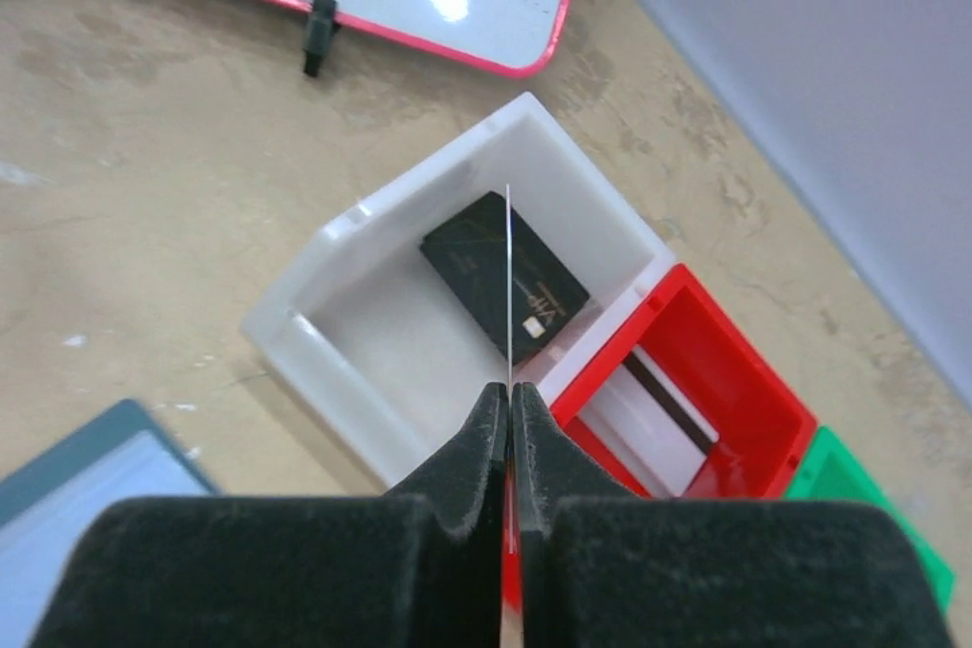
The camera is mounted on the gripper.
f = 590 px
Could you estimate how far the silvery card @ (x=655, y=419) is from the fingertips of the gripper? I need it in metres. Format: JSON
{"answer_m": 0.227}
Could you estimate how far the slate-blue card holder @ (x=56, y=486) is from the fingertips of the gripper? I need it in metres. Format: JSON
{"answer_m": 0.214}
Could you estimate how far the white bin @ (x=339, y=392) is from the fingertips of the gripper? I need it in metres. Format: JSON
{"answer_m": 0.134}
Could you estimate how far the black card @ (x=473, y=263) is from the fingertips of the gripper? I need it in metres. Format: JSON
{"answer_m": 0.193}
